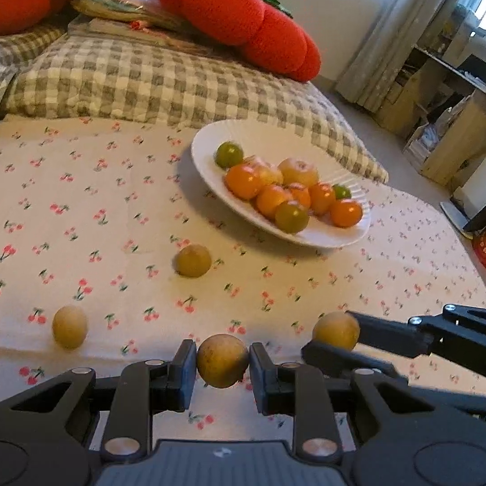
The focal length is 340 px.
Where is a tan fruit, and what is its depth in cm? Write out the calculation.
Pixel: (223, 357)
Edge pixels: (222, 333), (222, 388)
Size in the image = 388 - 333 = 55 px
Real size ≈ 2.5 cm
Depth = focal length * real size / size in the image = 340 * 2.5 / 55 = 15.5 cm
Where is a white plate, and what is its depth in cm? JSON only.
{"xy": [270, 142], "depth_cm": 40.3}
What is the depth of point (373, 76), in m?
1.905
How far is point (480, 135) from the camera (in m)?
1.487
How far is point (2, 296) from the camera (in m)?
0.212
